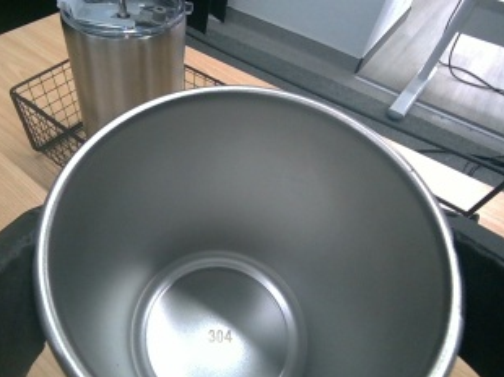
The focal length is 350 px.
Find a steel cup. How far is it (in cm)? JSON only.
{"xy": [251, 244], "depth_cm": 11.5}
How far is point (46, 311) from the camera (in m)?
0.060
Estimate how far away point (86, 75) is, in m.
0.250
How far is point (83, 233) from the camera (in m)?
0.080
